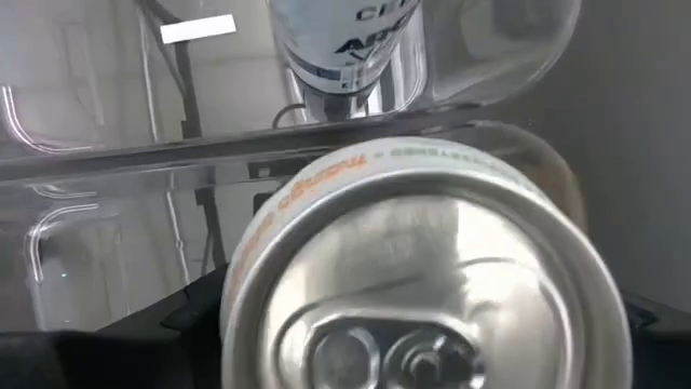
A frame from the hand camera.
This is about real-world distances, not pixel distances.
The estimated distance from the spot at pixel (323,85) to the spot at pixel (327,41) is 5.9 centimetres.
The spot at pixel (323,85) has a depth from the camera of 16.6 centimetres.
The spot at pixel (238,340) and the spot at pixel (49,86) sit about 21.3 centimetres from each other.
